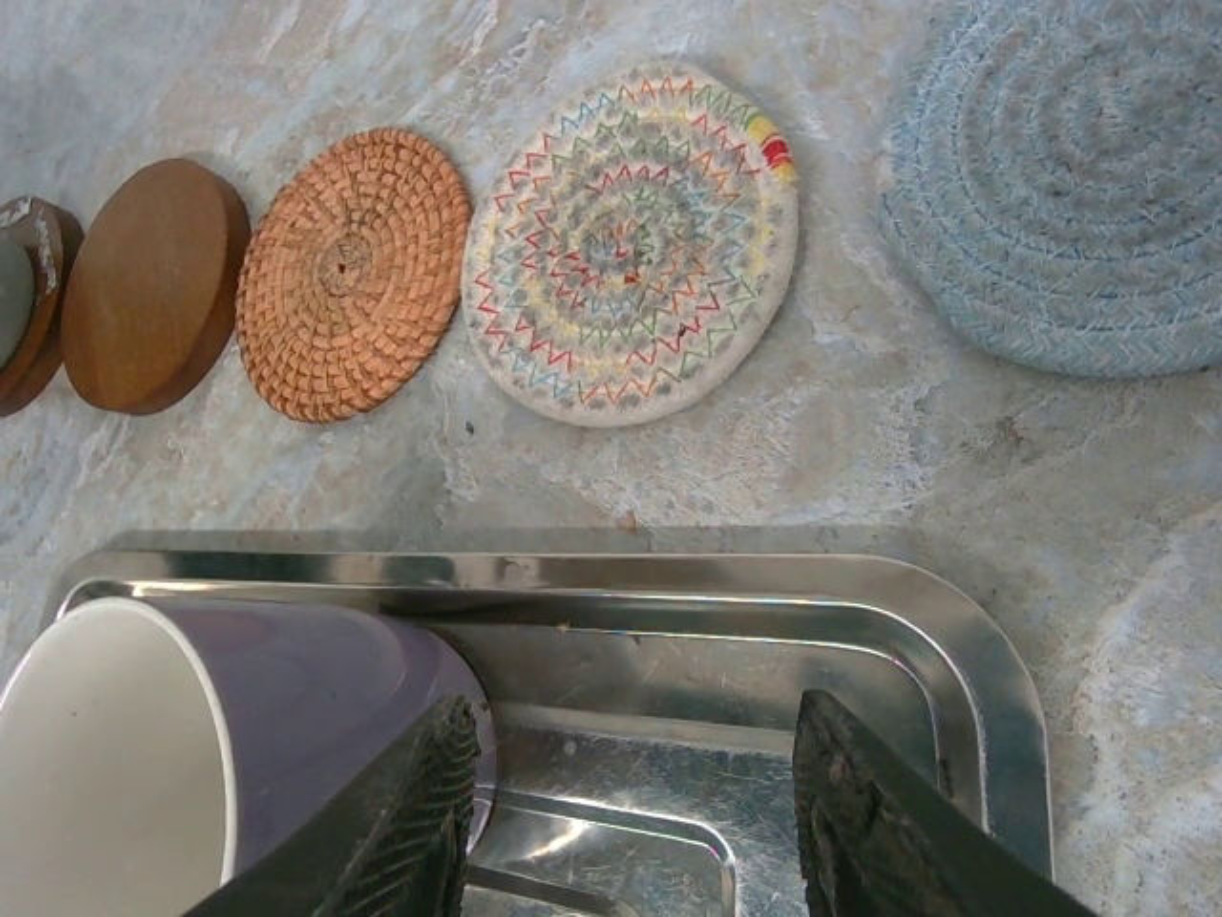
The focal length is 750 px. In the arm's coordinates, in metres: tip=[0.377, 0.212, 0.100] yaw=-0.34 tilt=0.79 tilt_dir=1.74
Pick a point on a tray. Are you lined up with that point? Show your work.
Tray: at (646, 677)
Where the gripper would land if lowered straight down: (803, 684)
Error right in the picture: about -0.040 m
Error up in the picture: about 0.001 m
Picture right, in the arm's axes = (cos(yaw), sin(yaw)) = (cos(-0.34), sin(-0.34)) = (0.943, -0.333)
Picture up, in the arm's axes = (-sin(yaw), cos(yaw)) = (0.333, 0.943)
Move = error right * picture right + error up * picture up = -0.040 * (0.943, -0.333) + 0.001 * (0.333, 0.943) = (-0.037, 0.014) m
New position = tip + move = (0.377, 0.212) + (-0.037, 0.014) = (0.340, 0.226) m
Distance to move = sqrt((-0.037)^2 + 0.014^2) = 0.040 m
Lined up (within 0.02 m)? 0.040 >= 0.02, so no
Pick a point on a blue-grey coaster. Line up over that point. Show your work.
Blue-grey coaster: at (1051, 180)
Where the gripper would land if lowered straight down: (803, 684)
Error right in the picture: about 0.063 m
Error up in the picture: about 0.108 m
Picture right, in the arm's axes = (cos(yaw), sin(yaw)) = (cos(-0.34), sin(-0.34)) = (0.943, -0.333)
Picture up, in the arm's axes = (-sin(yaw), cos(yaw)) = (0.333, 0.943)
Move = error right * picture right + error up * picture up = 0.063 * (0.943, -0.333) + 0.108 * (0.333, 0.943) = (0.095, 0.081) m
New position = tip + move = (0.377, 0.212) + (0.095, 0.081) = (0.472, 0.293) m
Distance to move = sqrt(0.095^2 + 0.081^2) = 0.125 m
Already lined up (within 0.02 m)? 0.125 >= 0.02, so no
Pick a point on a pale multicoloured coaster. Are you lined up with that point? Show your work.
Pale multicoloured coaster: at (634, 237)
Where the gripper would land if lowered straight down: (803, 684)
Error right in the picture: about -0.039 m
Error up in the picture: about 0.119 m
Picture right, in the arm's axes = (cos(yaw), sin(yaw)) = (cos(-0.34), sin(-0.34)) = (0.943, -0.333)
Picture up, in the arm's axes = (-sin(yaw), cos(yaw)) = (0.333, 0.943)
Move = error right * picture right + error up * picture up = -0.039 * (0.943, -0.333) + 0.119 * (0.333, 0.943) = (0.003, 0.125) m
New position = tip + move = (0.377, 0.212) + (0.003, 0.125) = (0.380, 0.337) m
Distance to move = sqrt(0.003^2 + 0.125^2) = 0.125 m
Lined up (within 0.02 m)? 0.125 >= 0.02, so no
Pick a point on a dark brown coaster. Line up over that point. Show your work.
Dark brown coaster: at (155, 277)
Where the gripper would land if lowered straight down: (803, 684)
Error right in the picture: about -0.251 m
Error up in the picture: about 0.151 m
Picture right, in the arm's axes = (cos(yaw), sin(yaw)) = (cos(-0.34), sin(-0.34)) = (0.943, -0.333)
Picture up, in the arm's axes = (-sin(yaw), cos(yaw)) = (0.333, 0.943)
Move = error right * picture right + error up * picture up = -0.251 * (0.943, -0.333) + 0.151 * (0.333, 0.943) = (-0.186, 0.226) m
New position = tip + move = (0.377, 0.212) + (-0.186, 0.226) = (0.191, 0.438) m
Distance to move = sqrt((-0.186)^2 + 0.226^2) = 0.293 m
Already lined up (within 0.02 m)? 0.293 >= 0.02, so no
